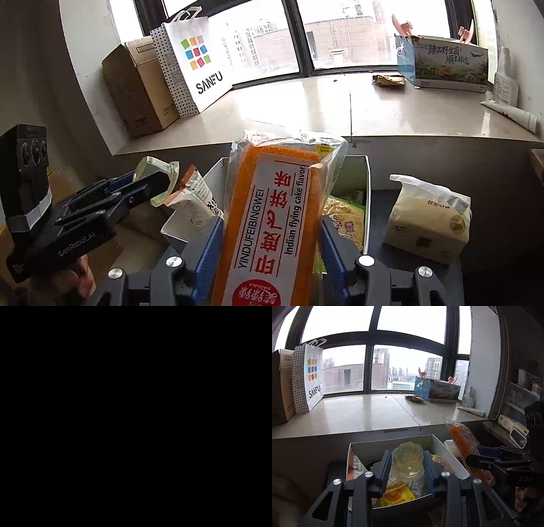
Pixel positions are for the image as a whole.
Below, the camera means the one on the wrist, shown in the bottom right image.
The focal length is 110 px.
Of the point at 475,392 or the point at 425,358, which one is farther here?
the point at 425,358

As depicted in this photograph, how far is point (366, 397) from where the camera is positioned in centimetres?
69.4

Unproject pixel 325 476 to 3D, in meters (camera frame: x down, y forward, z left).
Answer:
(0.255, 0.323, 0.370)

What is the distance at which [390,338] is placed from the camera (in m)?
0.680

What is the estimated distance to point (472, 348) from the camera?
635 millimetres

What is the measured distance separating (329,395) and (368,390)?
1.091 feet

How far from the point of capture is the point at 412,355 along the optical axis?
2.761 ft

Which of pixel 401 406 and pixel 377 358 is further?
pixel 377 358

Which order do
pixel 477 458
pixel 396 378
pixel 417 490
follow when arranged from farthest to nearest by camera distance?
pixel 396 378, pixel 417 490, pixel 477 458

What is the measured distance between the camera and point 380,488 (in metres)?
0.066

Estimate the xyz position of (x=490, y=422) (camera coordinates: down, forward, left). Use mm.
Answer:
(30, 601, -580)

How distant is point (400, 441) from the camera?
34.2cm

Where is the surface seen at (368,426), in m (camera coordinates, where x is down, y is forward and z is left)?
(0.035, 0.368, 0.139)

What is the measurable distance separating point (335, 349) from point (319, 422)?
62.4cm

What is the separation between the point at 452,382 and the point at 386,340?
24.41 inches

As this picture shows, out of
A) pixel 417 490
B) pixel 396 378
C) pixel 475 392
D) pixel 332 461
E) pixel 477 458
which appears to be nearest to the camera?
pixel 477 458

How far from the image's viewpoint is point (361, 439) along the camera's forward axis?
0.340 meters

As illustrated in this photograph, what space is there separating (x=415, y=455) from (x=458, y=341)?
45.23 inches

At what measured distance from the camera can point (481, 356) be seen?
59.0 centimetres

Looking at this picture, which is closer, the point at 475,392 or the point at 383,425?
the point at 383,425

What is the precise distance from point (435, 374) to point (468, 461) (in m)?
1.016

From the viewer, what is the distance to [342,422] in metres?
0.366

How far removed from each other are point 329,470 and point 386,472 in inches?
14.70
